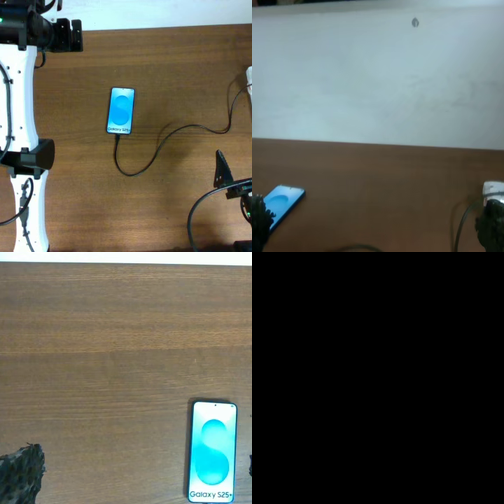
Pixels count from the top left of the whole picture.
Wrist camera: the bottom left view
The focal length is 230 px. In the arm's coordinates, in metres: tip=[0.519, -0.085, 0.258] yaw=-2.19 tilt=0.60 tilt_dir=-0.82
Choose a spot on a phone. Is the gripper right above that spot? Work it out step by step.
Phone: pixel (213, 451)
Spot straight below the gripper: (127, 420)
Gap right in the image ≈ 0.140 m
Gap up in the image ≈ -0.049 m
Image right, in the arm's axes = (cos(yaw), sin(yaw)) = (cos(-2.19), sin(-2.19)) = (-0.580, -0.814)
Image up, in the arm's axes = (-sin(yaw), cos(yaw)) = (0.814, -0.580)
Move = gap right × image right + gap up × image up = 0.140 × (-0.580, -0.814) + (-0.049) × (0.814, -0.580) = (-0.121, -0.086) m
Goal = tip + move = (0.519, -0.085) + (-0.121, -0.086) = (0.398, -0.171) m
Length of the move = √((-0.121)² + (-0.086)²) = 0.148 m
Lined up (within 0.02 m)? 0.148 ≥ 0.02, so no
